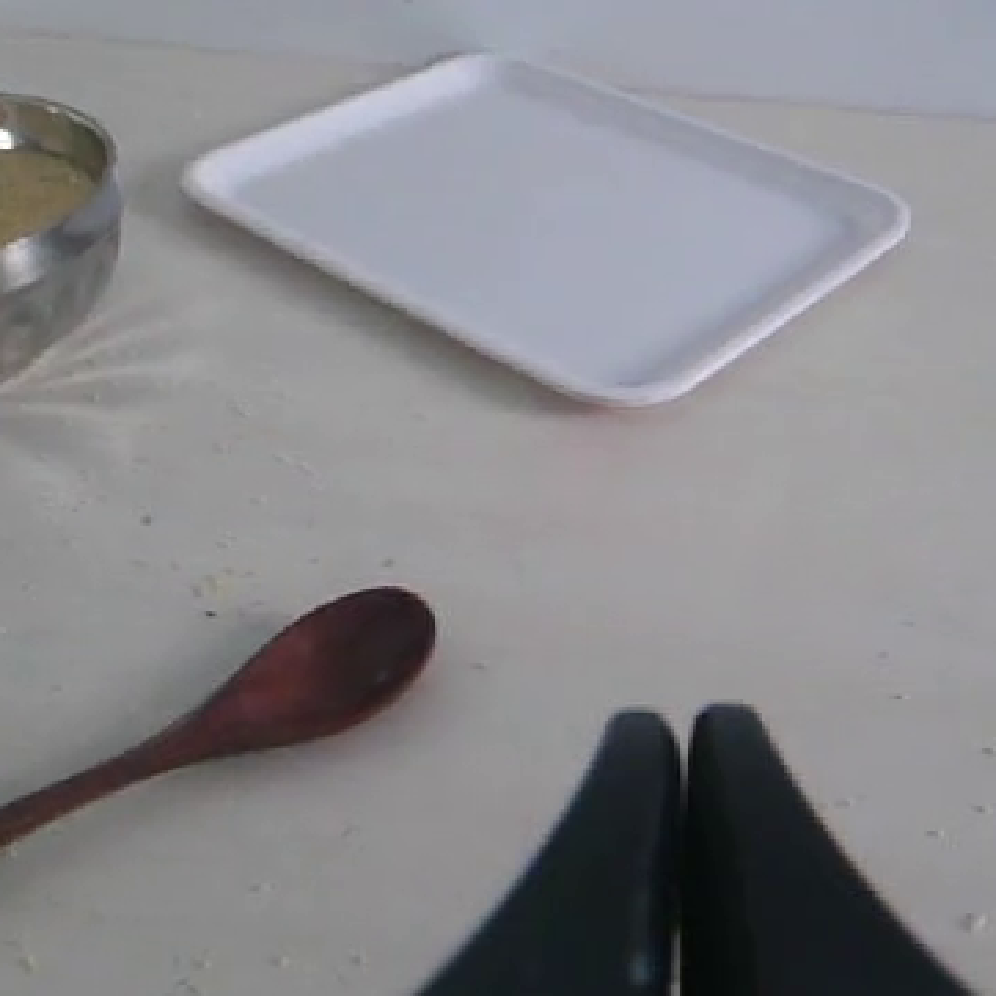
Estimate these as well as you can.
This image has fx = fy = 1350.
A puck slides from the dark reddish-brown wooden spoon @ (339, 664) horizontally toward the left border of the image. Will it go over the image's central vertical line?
no
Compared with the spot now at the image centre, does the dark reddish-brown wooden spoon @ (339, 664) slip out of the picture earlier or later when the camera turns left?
later
